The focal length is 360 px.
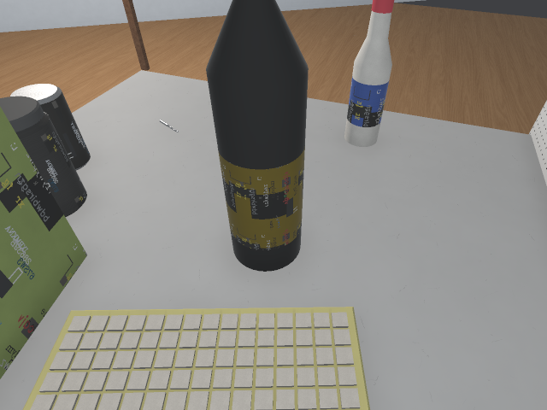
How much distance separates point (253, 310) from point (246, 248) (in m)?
0.07

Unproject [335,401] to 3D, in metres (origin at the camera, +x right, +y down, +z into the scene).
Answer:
(0.055, 0.172, 0.312)

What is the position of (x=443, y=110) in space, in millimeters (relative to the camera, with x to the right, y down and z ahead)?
(1092, -608, 2240)

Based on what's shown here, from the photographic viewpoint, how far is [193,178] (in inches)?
22.65

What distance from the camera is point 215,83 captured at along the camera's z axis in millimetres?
292

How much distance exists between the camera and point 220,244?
1.547 ft

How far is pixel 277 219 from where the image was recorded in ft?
1.25

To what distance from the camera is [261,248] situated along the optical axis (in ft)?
1.34

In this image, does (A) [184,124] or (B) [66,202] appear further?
(A) [184,124]

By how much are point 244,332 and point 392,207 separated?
0.928 feet

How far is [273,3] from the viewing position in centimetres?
27.2

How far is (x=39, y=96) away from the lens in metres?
0.52

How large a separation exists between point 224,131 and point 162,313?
204 mm

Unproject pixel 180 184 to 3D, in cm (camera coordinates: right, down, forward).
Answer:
(-14.3, -3.2, 56.5)

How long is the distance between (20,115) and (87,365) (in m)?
0.28

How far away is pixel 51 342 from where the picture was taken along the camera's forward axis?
15.01 inches

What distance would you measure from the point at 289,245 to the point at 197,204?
0.578ft

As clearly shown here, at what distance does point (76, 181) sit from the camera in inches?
20.08

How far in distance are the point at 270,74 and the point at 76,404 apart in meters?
0.33
